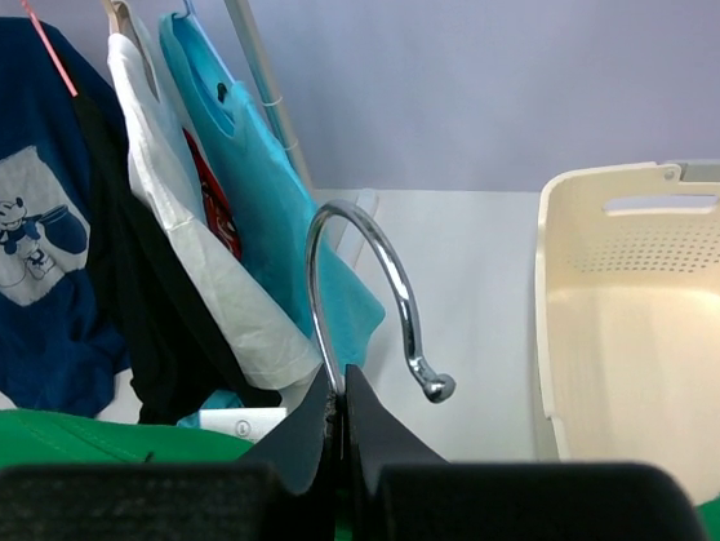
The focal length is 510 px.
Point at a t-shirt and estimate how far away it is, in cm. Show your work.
Position in the image: (274, 353)
Endpoints: (108, 50), (286, 387)
Size in the image = √((286 - 108)² + (387 - 50)²) = 381 px
True size ≈ 34.1 cm
Depth = focal length · true size / size in the image = 510 · 34.1 / 381 = 45.6 cm
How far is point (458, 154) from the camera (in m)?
0.77
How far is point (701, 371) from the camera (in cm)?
57.4
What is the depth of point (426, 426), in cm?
60.5
